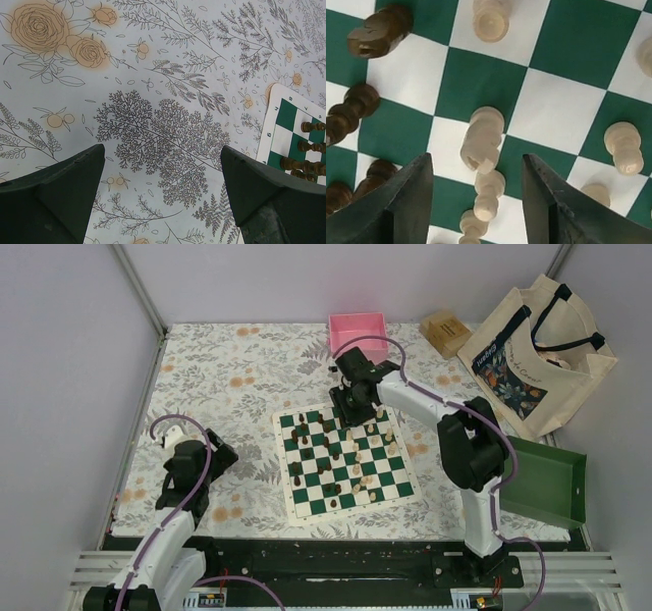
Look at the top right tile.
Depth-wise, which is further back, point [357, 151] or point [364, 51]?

Point [357, 151] is the more distant one.

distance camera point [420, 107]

Roughly 19.3 centimetres from the viewpoint.

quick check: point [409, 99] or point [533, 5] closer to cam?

It looks like point [533, 5] is nearer.

